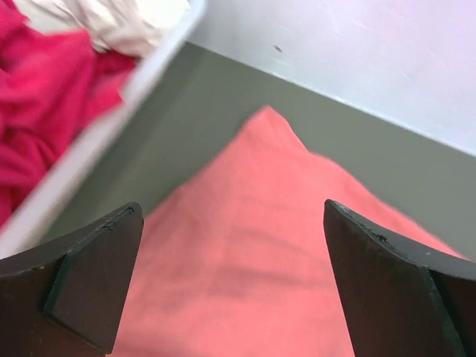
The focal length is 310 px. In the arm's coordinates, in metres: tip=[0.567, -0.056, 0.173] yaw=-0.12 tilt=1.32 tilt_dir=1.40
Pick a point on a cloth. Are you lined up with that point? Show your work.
Cloth: pixel (233, 282)
Where the gripper would land if it went straight down: (202, 258)
Gap right in the image ≈ 0.028 m
Gap up in the image ≈ -0.019 m
Image right, in the arm's axes = (cos(yaw), sin(yaw)) = (cos(-0.12), sin(-0.12)) = (0.993, -0.120)
Image up, in the arm's axes = (-sin(yaw), cos(yaw)) = (0.120, 0.993)
Move = gap right · image right + gap up · image up = 0.028 · (0.993, -0.120) + (-0.019) · (0.120, 0.993) = (0.026, -0.022) m
New position = tip + move = (0.567, -0.056) + (0.026, -0.022) = (0.593, -0.078) m
Distance to move = √(0.026² + (-0.022)²) = 0.034 m
Lined up (within 0.02 m)? 0.034 ≥ 0.02, so no
